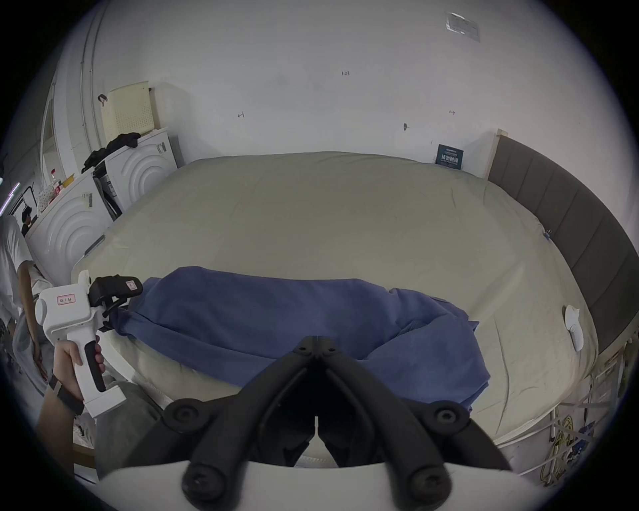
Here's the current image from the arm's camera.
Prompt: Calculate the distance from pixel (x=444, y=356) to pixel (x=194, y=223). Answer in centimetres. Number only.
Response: 62.5

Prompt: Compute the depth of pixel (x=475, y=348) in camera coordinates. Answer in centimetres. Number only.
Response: 15.7

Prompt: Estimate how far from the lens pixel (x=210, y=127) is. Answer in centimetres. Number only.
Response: 97.3

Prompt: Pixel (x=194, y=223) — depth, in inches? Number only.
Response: 18.4

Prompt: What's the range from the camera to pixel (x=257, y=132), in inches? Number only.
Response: 38.7

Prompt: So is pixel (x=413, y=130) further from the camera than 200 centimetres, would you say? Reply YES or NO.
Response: NO.

